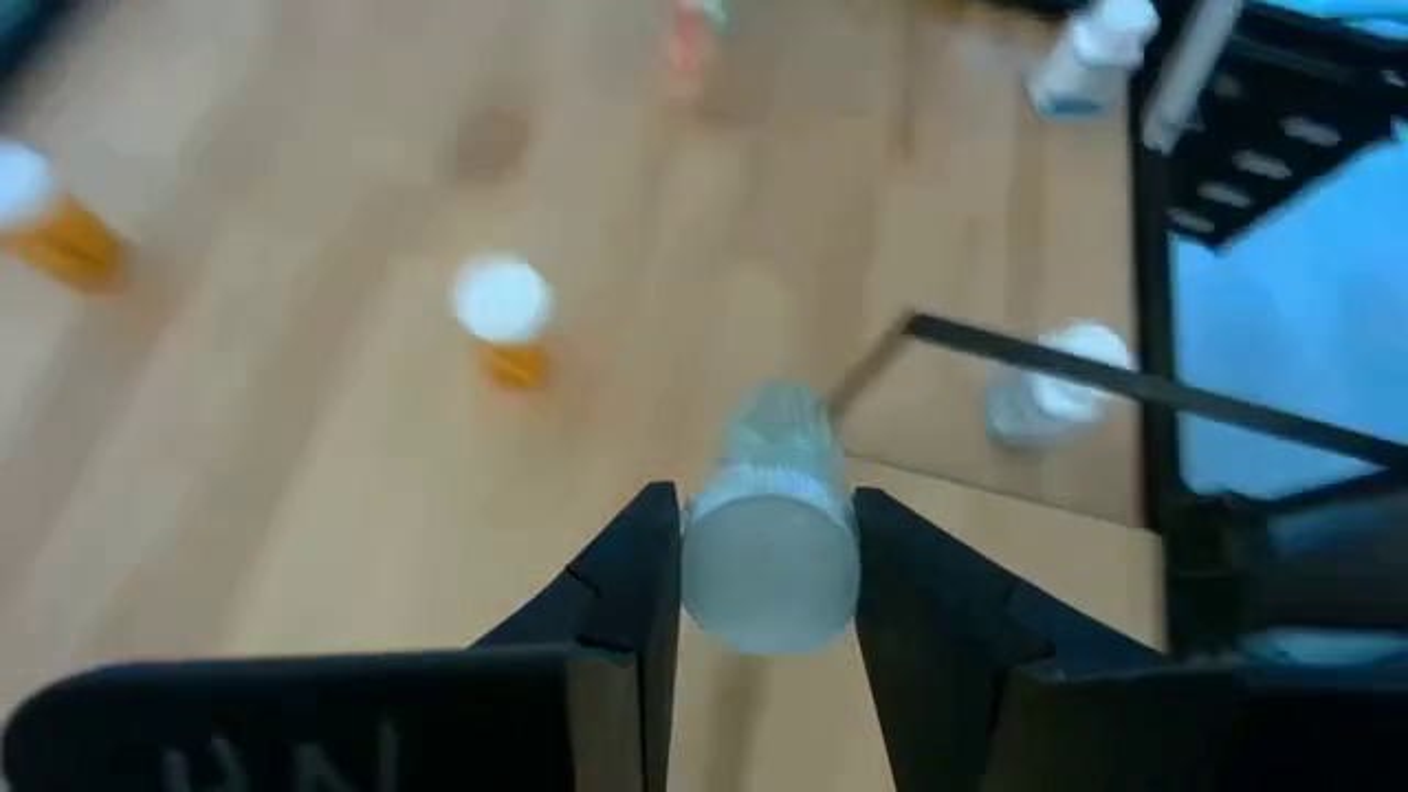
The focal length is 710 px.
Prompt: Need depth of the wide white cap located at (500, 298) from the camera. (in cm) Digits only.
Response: 34.6

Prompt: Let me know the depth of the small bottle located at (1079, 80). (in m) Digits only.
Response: 0.510

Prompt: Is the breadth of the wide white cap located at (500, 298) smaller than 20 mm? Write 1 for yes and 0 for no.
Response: 0

